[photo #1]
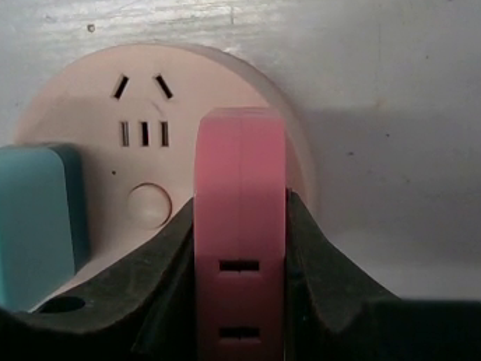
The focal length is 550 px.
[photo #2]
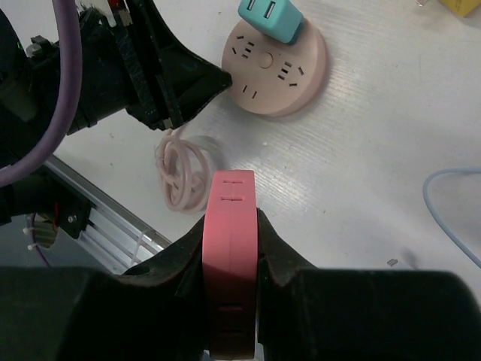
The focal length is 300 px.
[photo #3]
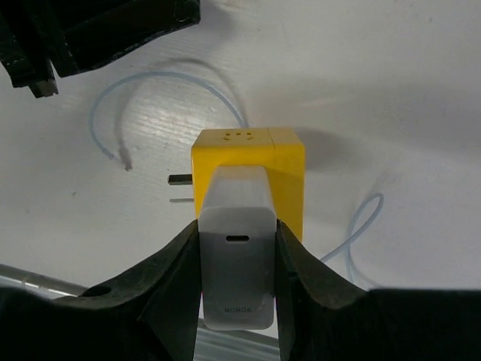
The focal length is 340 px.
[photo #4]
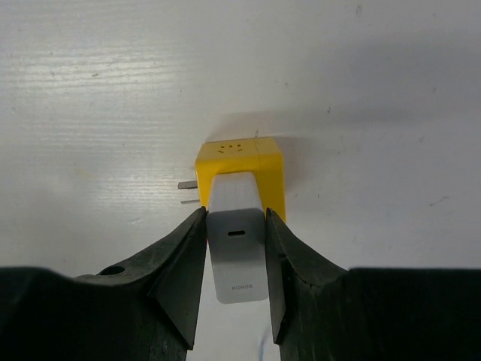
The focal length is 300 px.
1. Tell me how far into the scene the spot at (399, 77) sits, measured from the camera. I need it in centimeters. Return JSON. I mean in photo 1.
{"answer_cm": 17.6}
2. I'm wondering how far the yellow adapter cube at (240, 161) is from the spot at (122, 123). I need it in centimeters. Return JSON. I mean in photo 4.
{"answer_cm": 11.2}
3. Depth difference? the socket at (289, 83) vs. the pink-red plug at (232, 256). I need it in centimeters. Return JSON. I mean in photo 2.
{"answer_cm": 18.7}
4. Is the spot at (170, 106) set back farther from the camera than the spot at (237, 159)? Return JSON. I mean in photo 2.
{"answer": false}
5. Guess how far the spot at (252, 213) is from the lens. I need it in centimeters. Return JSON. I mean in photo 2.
{"answer_cm": 10.2}
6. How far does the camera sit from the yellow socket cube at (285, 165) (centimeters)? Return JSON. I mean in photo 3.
{"answer_cm": 17.1}
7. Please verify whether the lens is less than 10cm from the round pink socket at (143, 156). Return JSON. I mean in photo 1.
{"answer": false}
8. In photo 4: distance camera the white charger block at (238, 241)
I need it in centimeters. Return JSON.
{"answer_cm": 14.3}
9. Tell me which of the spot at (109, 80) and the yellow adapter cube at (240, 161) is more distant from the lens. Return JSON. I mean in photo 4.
{"answer": "spot at (109, 80)"}
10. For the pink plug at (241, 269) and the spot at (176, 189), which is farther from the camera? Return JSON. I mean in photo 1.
{"answer": "spot at (176, 189)"}
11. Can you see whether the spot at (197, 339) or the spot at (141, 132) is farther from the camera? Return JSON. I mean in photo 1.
{"answer": "spot at (141, 132)"}
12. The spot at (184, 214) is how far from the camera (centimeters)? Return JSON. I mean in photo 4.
{"answer_cm": 26.7}
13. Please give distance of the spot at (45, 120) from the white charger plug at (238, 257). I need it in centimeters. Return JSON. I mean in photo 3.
{"answer_cm": 25.8}
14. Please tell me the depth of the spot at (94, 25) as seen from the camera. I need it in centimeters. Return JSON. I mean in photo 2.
{"answer_cm": 20.0}
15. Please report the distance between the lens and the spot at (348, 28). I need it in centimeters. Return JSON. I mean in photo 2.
{"answer_cm": 27.3}
